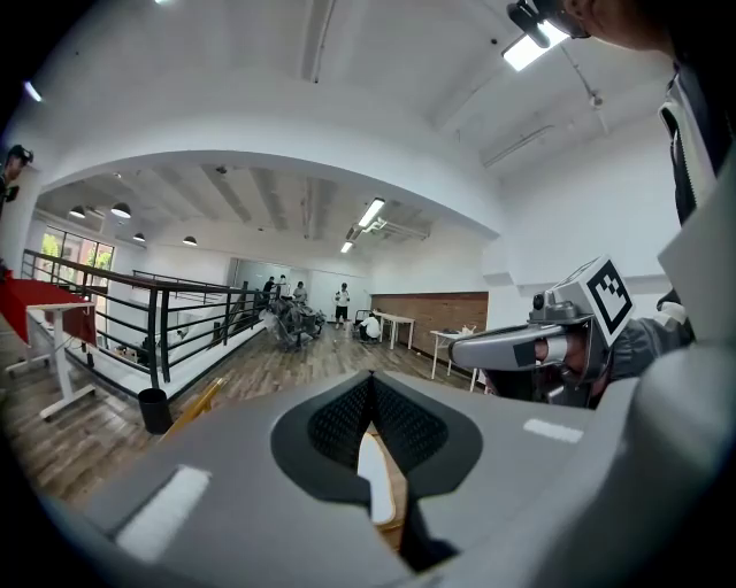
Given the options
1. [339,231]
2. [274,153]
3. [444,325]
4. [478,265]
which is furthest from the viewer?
[339,231]

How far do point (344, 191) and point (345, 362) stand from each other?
11.324ft

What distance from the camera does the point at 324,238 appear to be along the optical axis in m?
5.712

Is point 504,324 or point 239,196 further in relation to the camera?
point 239,196

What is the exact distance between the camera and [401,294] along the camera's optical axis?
4.856m

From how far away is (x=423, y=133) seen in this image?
5.180 feet

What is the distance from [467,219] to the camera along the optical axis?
1.738 m

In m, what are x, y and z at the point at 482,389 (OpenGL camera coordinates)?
(1.561, -1.420, -1.930)

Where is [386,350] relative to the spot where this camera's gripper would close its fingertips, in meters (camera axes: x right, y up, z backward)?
(0.397, -1.408, -3.712)

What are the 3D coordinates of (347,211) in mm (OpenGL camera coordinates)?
(-566, 2001, -4317)

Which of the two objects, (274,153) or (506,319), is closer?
(274,153)

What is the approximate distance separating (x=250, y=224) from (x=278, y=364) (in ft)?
16.860

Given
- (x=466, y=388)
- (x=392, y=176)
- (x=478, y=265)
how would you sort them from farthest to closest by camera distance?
(x=478, y=265)
(x=466, y=388)
(x=392, y=176)

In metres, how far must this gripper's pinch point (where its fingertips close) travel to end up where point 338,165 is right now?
1.581

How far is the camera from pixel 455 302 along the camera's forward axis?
3001 millimetres

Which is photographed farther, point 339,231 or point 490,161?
point 339,231

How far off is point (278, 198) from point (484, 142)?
4.671 m

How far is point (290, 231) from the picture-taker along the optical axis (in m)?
5.443

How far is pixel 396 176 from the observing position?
4.660 ft

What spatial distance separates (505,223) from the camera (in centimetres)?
193.2

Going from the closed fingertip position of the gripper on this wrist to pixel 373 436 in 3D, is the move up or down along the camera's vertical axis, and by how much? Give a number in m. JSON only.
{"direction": "down", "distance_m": 0.394}

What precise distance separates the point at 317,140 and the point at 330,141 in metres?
0.112

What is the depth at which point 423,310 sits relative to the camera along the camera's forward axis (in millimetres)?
3872

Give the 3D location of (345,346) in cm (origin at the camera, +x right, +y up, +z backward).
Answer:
(-54.3, -134.4, -379.9)

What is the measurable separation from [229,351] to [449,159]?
155.79 inches

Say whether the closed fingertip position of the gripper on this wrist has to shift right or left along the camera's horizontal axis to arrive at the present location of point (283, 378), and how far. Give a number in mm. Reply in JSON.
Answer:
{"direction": "left", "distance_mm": 1075}

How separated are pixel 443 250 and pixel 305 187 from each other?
318.8 cm
